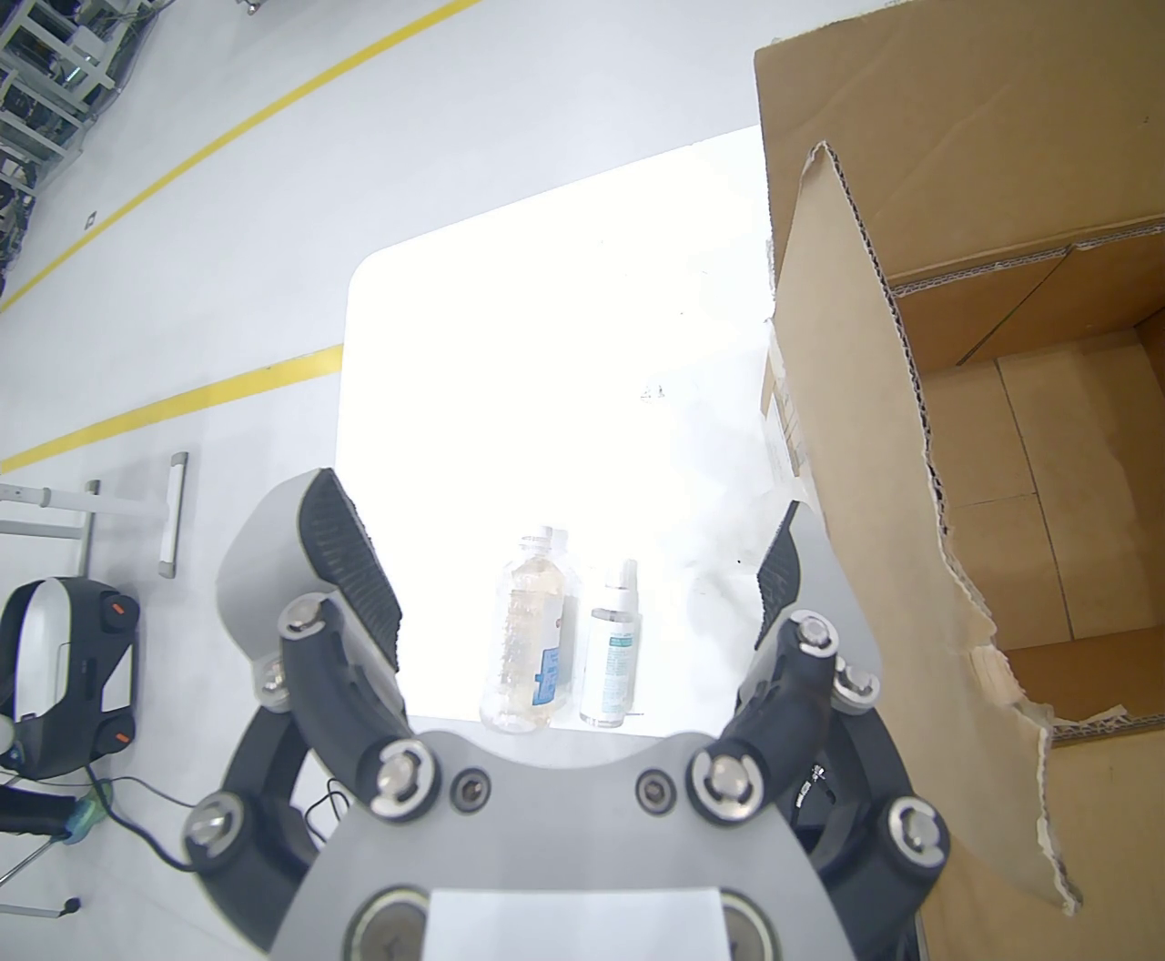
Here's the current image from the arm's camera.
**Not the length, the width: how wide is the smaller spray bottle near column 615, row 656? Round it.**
Somewhere near 4 cm.

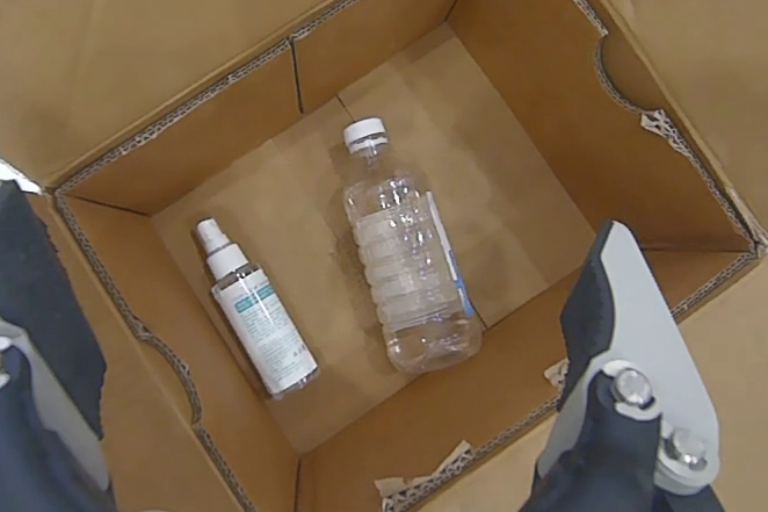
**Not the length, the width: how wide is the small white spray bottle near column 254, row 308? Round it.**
Somewhere near 4 cm.

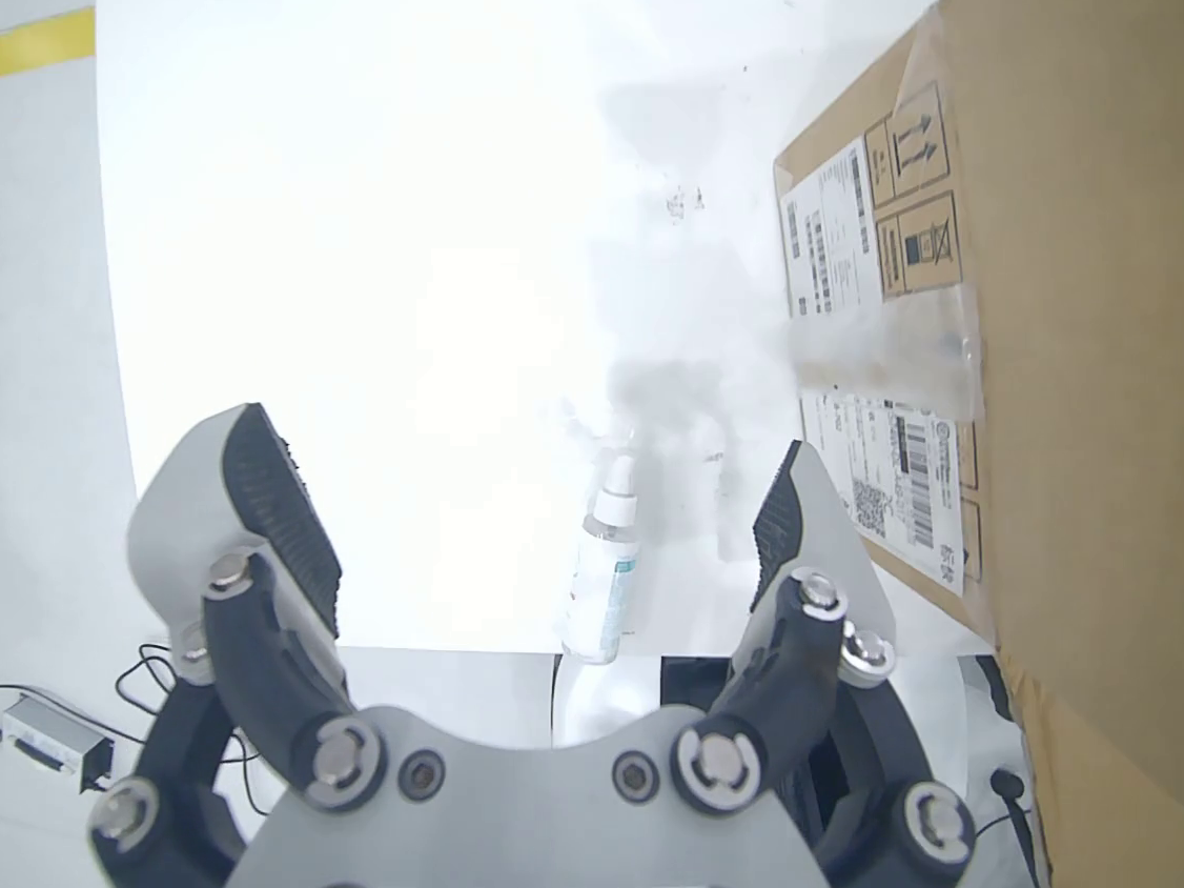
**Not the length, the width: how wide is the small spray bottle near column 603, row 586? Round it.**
Somewhere near 4 cm.

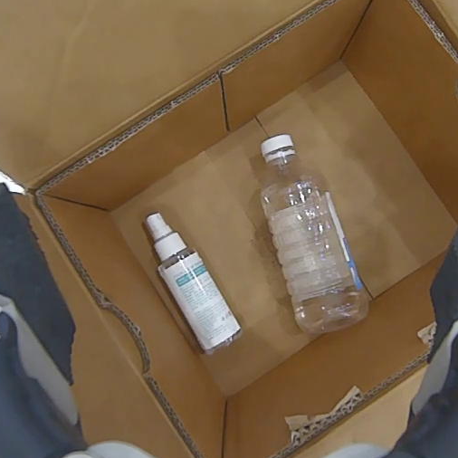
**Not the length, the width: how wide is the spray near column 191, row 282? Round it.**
Somewhere near 4 cm.

